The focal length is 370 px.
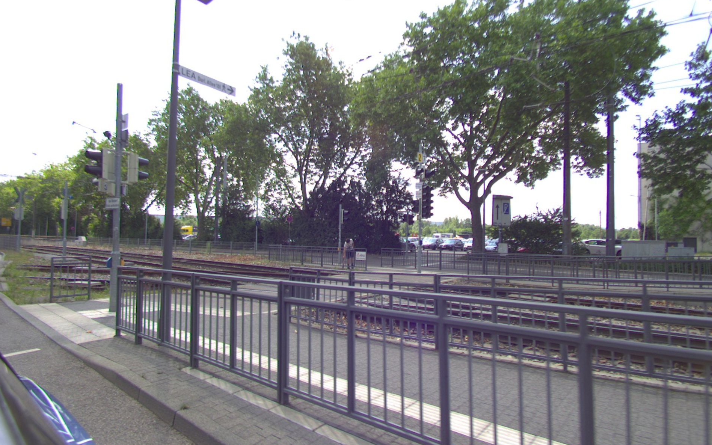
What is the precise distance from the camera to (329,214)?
110 ft

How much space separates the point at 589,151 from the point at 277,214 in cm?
2843

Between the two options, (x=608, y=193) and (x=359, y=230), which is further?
(x=359, y=230)

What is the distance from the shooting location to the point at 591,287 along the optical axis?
11.4 meters

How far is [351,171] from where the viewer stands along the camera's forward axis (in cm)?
3745

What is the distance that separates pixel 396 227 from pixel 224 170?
35053 millimetres

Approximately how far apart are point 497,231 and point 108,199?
212 ft

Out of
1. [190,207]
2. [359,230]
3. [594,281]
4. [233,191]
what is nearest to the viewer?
[594,281]

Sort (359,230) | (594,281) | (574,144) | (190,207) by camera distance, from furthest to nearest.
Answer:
(190,207), (359,230), (574,144), (594,281)

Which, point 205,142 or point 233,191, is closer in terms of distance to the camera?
point 233,191

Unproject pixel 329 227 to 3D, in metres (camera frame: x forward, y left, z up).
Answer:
(33.65, 2.41, -0.40)

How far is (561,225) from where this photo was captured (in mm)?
24171

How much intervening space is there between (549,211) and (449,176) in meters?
8.40

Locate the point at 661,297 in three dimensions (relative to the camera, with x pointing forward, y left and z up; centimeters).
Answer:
(910, -732, -176)

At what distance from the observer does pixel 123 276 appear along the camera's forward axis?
10165 millimetres

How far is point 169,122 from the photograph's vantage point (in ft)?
15.8

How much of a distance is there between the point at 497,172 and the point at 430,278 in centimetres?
1690

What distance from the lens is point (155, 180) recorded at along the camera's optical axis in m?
57.3

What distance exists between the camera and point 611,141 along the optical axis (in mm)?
21556

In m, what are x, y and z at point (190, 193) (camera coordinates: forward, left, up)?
(53.79, 23.94, 4.04)

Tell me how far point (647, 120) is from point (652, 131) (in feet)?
2.78

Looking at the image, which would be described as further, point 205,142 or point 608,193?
point 205,142

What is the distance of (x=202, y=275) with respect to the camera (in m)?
12.5
